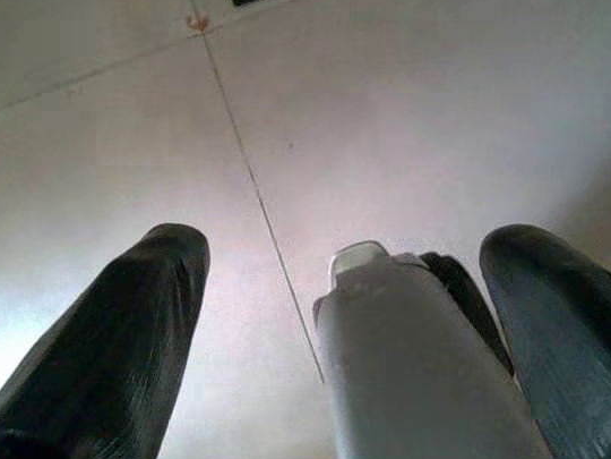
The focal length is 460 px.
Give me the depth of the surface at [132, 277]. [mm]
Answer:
74 millimetres
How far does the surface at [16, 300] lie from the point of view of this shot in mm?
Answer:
574 millimetres
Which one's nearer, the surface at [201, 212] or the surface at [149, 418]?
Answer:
the surface at [149, 418]
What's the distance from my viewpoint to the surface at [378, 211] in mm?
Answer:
548 millimetres
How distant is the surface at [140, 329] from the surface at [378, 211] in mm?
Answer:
494 millimetres
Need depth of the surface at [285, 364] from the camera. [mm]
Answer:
549 millimetres
